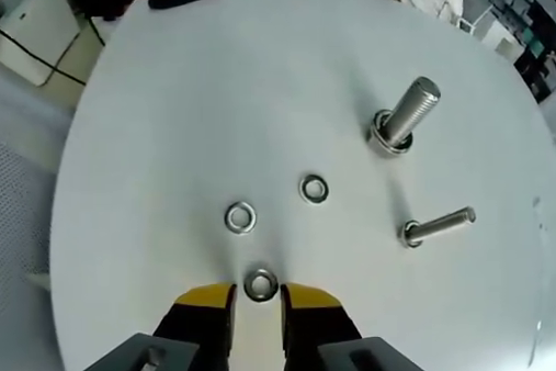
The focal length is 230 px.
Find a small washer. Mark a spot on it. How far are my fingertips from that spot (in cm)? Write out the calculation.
Where the fingertips would meet: at (255, 290), depth ≈ 12.5 cm
Small washer: at (313, 189), depth ≈ 14.6 cm
Forward = object depth − fingertip depth = 14.6 − 12.5 = 2.1 cm
Right of the fingertips ≈ 3.8 cm
Down from the fingertips ≈ -5.8 cm
Total distance = √(forward² + right² + down²) = √(2.1² + 3.8² + (-5.8)²) = 7.2 cm
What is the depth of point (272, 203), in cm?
14.3
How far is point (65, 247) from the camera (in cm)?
13.0
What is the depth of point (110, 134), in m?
0.16
